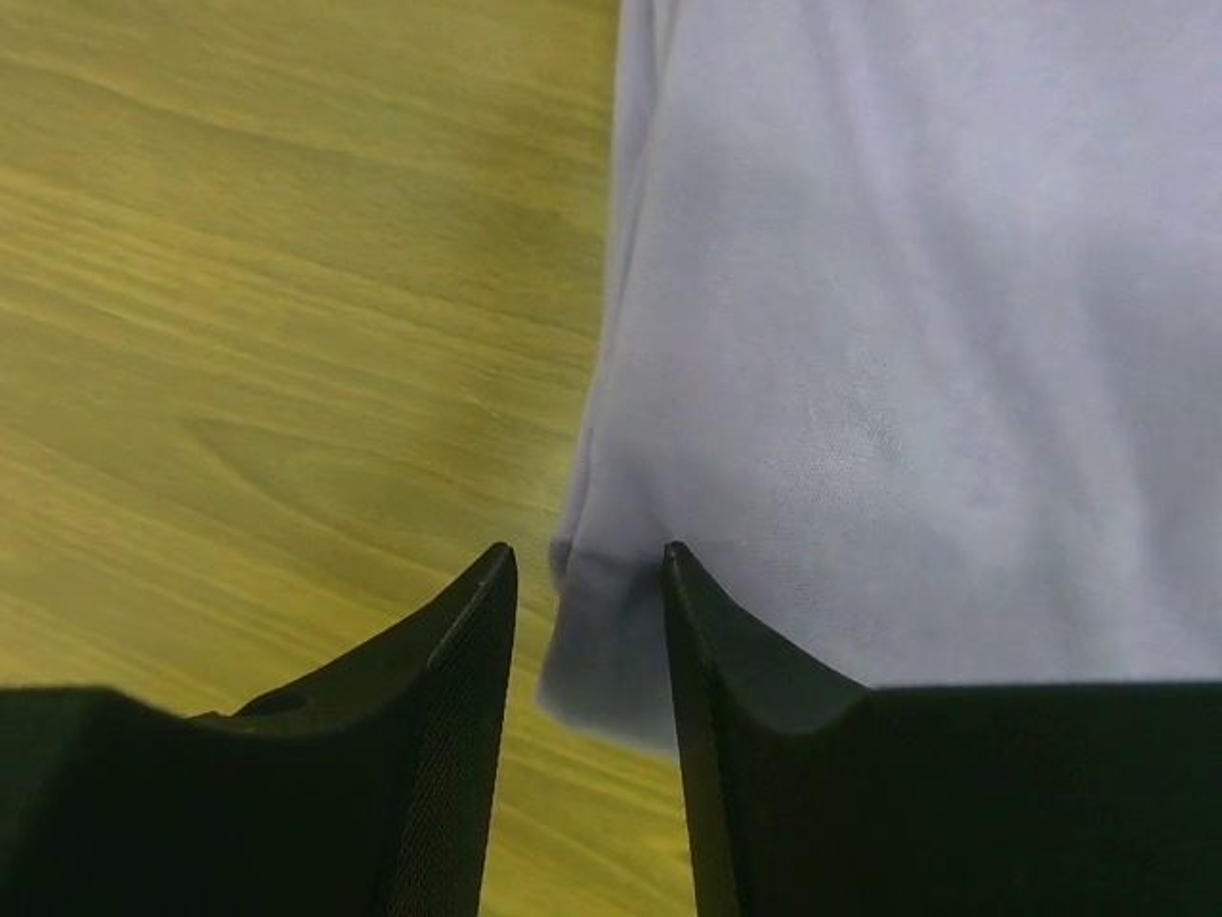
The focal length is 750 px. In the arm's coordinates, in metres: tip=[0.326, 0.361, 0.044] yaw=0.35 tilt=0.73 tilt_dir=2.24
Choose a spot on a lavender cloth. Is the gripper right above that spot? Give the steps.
Lavender cloth: at (909, 371)
Going straight down, the gripper lands at: (619, 529)
Error right in the image ≈ 0.061 m
Error up in the image ≈ 0.037 m
Image right, in the arm's axes = (cos(yaw), sin(yaw)) = (cos(0.35), sin(0.35)) = (0.939, 0.343)
Image up, in the arm's axes = (-sin(yaw), cos(yaw)) = (-0.343, 0.939)
Move = error right · image right + error up · image up = 0.061 · (0.939, 0.343) + 0.037 · (-0.343, 0.939) = (0.045, 0.056) m
Target = tip + move = (0.326, 0.361) + (0.045, 0.056) = (0.371, 0.417) m
Length of the move = √(0.045² + 0.056²) = 0.072 m
Lined up (within 0.02 m)? 0.072 ≥ 0.02, so no
